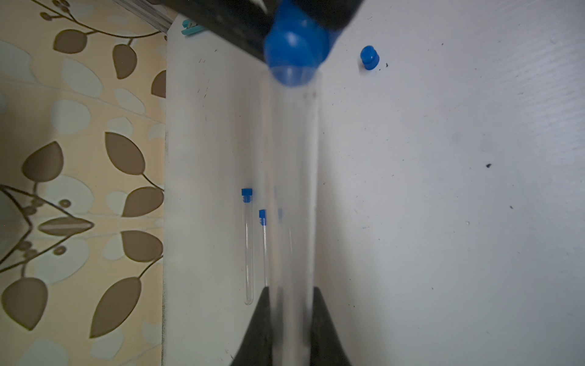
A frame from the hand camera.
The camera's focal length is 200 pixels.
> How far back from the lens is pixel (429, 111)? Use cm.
18.6 cm or so.
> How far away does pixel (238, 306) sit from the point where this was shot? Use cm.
It's about 32.0 cm away.
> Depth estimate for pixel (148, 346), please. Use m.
The depth is 0.476 m.
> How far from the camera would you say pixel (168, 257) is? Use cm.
The camera is 49.1 cm from pixel (168, 257).
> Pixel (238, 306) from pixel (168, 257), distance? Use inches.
Straight line: 10.8 in.
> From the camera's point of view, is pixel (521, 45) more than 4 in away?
Yep.
